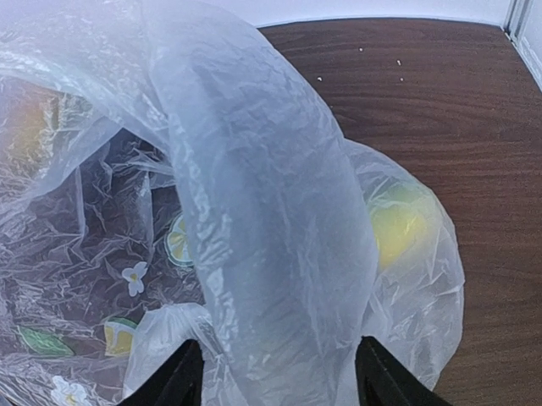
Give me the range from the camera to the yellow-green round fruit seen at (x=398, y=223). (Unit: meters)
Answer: 0.147 meters
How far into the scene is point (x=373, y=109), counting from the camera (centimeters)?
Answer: 30.7 centimeters
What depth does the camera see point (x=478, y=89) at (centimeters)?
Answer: 28.6 centimeters
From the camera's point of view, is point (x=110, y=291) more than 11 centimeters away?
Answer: yes
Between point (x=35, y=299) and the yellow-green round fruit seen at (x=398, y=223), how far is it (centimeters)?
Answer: 27.3 centimeters
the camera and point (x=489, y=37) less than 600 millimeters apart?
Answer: yes
